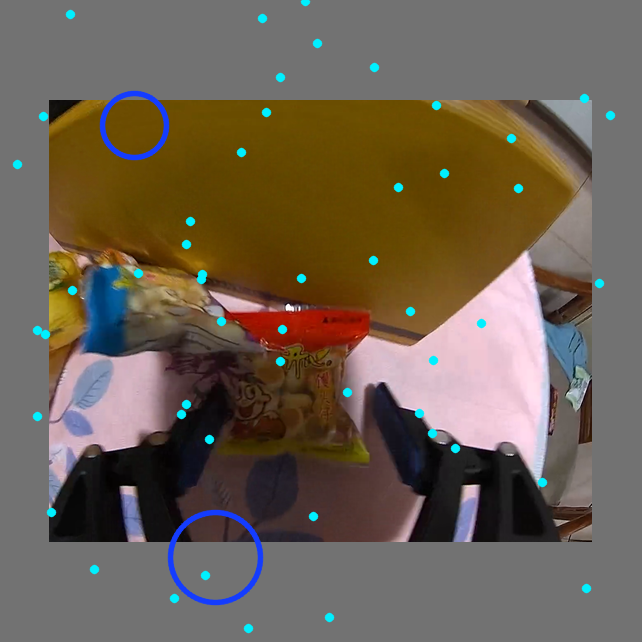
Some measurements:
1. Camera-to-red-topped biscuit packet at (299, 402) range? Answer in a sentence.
The red-topped biscuit packet at (299, 402) appears at a camera distance of 4.0 inches.
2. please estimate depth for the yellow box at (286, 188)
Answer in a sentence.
The yellow box at (286, 188) lies at roughly 2.5 inches from the camera.
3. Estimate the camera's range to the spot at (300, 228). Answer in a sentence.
The spot at (300, 228) sits 3.0 inches from the camera.
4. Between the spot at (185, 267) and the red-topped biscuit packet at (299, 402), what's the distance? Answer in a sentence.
The direct distance between the spot at (185, 267) and the red-topped biscuit packet at (299, 402) works out to 3.5 inches.
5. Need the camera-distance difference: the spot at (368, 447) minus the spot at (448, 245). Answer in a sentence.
Depth-wise, the spot at (368, 447) exceeds the spot at (448, 245) by 2.0 inches.
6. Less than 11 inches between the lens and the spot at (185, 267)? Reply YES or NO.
YES.
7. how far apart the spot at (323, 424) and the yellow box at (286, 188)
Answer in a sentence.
In the real scene, the spot at (323, 424) and the yellow box at (286, 188) are separated by 3.5 inches, point to point.
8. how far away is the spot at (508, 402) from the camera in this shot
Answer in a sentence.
From the viewpoint of this photo, the spot at (508, 402) is 5.1 inches away.
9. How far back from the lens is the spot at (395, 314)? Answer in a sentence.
The photo places the spot at (395, 314) at a depth of 4.4 inches.
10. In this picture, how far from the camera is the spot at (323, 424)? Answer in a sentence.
Looking through the camera, the spot at (323, 424) is about 3.9 inches away.
